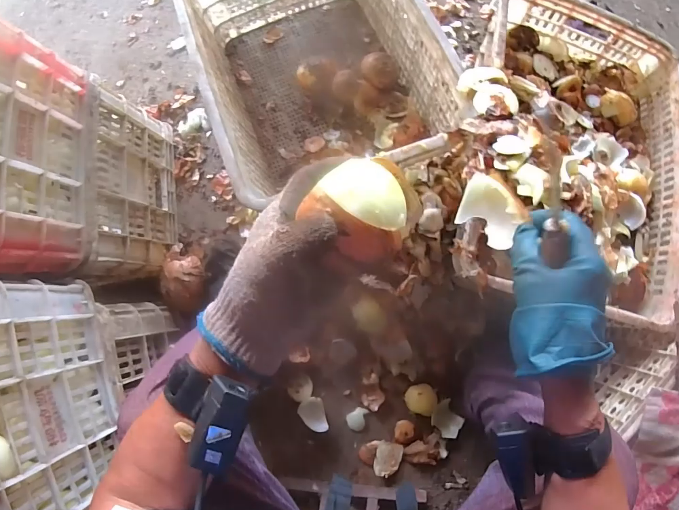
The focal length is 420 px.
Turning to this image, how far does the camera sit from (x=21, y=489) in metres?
0.283

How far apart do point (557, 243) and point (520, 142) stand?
26.3 centimetres

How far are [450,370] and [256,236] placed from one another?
0.556 meters

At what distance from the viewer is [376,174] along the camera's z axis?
264mm

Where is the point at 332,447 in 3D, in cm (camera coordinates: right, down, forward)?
(-1.5, 36.4, 73.8)

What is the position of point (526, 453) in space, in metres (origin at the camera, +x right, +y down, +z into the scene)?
(0.146, 0.148, 0.272)

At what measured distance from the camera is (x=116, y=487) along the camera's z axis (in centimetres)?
25.6

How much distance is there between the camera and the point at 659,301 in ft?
1.640

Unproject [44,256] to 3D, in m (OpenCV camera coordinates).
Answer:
(-0.376, -0.016, 0.439)

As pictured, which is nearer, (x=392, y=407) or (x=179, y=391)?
(x=179, y=391)

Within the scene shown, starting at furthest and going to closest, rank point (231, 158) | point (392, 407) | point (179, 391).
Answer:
point (392, 407) → point (231, 158) → point (179, 391)

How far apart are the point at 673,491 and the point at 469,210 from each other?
1.502 ft

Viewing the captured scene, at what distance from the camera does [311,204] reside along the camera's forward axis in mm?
255

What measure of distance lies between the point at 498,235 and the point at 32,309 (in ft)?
1.657

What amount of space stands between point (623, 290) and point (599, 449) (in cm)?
43.3

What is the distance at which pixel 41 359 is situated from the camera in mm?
389

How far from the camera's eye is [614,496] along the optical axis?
22.8 centimetres

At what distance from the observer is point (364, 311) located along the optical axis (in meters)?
0.658

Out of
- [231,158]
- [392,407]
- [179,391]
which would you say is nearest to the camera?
[179,391]

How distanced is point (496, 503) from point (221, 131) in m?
0.575

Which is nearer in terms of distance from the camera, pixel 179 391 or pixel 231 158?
pixel 179 391

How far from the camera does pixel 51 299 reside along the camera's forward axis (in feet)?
1.415
